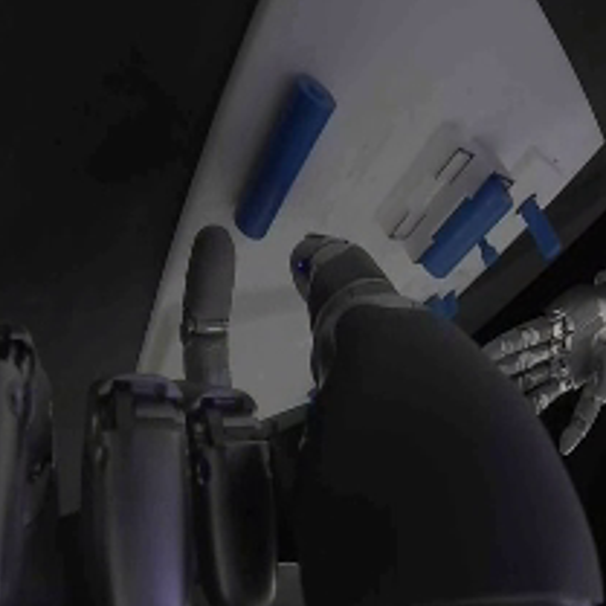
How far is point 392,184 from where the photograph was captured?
0.632 feet

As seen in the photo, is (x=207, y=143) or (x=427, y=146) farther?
(x=427, y=146)

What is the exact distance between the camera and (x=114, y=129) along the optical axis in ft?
0.360

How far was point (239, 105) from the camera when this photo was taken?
0.122 metres

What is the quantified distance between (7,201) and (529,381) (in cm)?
48.5

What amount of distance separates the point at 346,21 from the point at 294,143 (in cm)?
3.7

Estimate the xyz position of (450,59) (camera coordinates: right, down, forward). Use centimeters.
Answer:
(6.3, -8.2, 14.8)

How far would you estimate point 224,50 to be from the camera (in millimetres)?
110

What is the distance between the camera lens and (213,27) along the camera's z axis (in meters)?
0.102

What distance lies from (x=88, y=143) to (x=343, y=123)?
94mm

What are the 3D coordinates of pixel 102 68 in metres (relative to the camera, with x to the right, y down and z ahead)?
(-0.055, -0.054, 0.094)

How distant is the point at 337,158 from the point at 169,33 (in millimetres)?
84

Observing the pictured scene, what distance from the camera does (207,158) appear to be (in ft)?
0.435

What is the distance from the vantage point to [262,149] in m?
0.140

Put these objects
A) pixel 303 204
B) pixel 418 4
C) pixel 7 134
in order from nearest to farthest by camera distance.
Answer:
pixel 7 134, pixel 418 4, pixel 303 204

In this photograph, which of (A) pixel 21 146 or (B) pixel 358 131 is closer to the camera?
(A) pixel 21 146

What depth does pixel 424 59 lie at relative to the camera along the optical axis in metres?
0.143

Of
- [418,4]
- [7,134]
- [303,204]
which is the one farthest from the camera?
[303,204]

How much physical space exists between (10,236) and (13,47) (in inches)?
2.35

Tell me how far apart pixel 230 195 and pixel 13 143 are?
0.080m

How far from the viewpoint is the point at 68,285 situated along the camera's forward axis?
0.146 meters

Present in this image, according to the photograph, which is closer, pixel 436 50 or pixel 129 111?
pixel 129 111

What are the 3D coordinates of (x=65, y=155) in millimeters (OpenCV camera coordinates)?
(-74, -39, 106)
